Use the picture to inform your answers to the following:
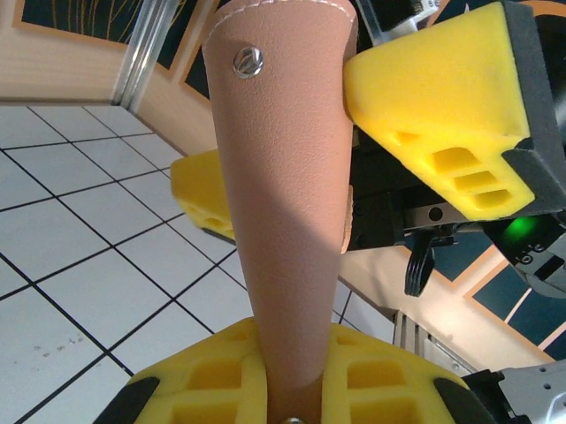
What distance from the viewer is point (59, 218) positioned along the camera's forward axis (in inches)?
16.27

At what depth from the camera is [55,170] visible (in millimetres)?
472

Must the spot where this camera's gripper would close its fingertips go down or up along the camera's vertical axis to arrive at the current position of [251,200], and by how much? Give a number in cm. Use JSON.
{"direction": "up", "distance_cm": 3.7}

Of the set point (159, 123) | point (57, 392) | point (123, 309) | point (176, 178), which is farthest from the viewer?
point (159, 123)

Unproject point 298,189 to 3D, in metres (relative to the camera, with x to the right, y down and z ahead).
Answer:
(0.003, -0.005, 0.065)

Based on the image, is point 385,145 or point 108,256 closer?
point 385,145

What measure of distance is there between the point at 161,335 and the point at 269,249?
34.8 centimetres

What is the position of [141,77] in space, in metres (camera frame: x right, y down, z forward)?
(-0.297, -0.290, 0.735)

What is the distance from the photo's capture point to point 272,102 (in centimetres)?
6.4

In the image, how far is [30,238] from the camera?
0.37 m

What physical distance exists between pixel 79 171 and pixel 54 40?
246 millimetres

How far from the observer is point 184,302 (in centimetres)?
41.8

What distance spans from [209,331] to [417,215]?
1.041 ft

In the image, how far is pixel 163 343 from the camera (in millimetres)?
362

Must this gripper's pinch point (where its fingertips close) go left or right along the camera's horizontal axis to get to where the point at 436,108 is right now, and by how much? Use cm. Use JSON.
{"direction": "right", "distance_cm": 3.1}

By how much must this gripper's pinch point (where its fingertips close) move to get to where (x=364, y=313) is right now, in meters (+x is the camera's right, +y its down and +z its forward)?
(0.146, 0.141, 0.523)

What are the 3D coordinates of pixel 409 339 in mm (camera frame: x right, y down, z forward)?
(231, 226, 626)

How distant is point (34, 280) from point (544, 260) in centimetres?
41.9

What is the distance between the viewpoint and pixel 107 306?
0.36 meters

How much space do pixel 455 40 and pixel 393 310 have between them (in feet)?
2.25

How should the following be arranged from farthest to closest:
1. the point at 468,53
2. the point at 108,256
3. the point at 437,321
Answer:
the point at 437,321, the point at 108,256, the point at 468,53

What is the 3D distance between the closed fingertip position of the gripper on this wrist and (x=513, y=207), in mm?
72

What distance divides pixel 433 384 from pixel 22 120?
63.6 cm

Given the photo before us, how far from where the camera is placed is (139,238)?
0.46m

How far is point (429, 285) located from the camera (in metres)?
0.66

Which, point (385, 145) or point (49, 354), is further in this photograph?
point (49, 354)

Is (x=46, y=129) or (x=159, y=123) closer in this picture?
(x=46, y=129)
